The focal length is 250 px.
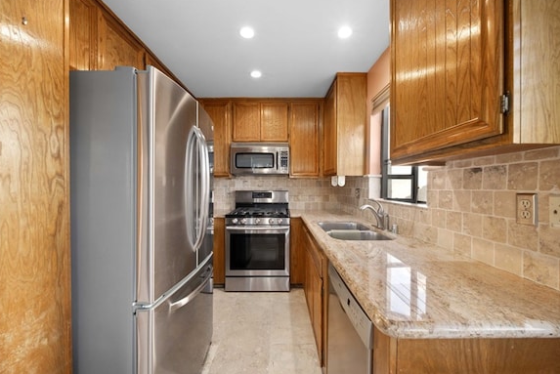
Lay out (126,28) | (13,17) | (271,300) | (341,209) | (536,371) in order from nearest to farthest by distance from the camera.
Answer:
(536,371)
(13,17)
(126,28)
(271,300)
(341,209)

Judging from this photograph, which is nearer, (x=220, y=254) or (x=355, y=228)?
(x=355, y=228)

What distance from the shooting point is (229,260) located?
292cm

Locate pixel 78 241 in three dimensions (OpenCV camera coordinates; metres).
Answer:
(-0.89, 0.24, 1.11)

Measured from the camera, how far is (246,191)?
356cm

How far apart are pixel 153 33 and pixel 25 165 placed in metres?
1.51

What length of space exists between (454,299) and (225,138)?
300cm

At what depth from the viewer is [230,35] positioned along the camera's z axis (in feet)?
6.27

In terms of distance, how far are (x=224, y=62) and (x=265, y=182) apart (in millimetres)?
1668

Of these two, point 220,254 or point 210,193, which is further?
point 220,254

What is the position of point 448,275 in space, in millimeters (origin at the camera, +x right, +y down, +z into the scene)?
(615, 327, 902)

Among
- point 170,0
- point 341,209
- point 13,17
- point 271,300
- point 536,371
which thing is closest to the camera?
point 536,371

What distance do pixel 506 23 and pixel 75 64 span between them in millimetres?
1916

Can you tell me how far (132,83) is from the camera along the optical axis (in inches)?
44.2

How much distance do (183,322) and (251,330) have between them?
969 millimetres

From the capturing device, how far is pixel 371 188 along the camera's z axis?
240 cm

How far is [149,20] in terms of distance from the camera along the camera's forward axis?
69.5 inches

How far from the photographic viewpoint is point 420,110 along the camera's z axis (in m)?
0.99

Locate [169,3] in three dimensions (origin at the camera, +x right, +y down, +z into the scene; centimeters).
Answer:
(-68, -113, 159)

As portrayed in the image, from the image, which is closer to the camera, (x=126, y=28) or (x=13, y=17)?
(x=13, y=17)

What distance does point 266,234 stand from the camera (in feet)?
9.59

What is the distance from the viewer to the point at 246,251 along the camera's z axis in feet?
9.59

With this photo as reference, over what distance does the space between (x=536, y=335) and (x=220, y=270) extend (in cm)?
288
